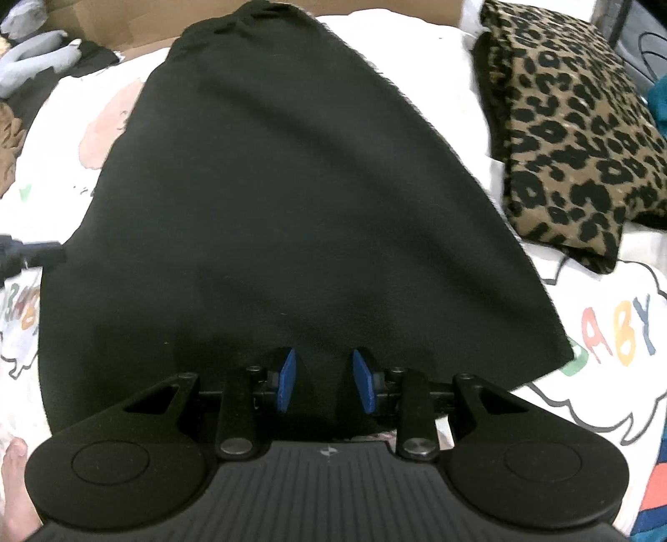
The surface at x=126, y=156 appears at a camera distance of 240 mm.
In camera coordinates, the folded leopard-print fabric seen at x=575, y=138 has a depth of 155 mm.
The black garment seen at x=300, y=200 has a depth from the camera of 196 mm.
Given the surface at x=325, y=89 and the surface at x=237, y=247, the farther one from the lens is the surface at x=325, y=89.
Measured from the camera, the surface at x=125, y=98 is 326 mm away.
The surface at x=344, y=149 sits 197 mm from the camera.
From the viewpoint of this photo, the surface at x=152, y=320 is 178 mm away.
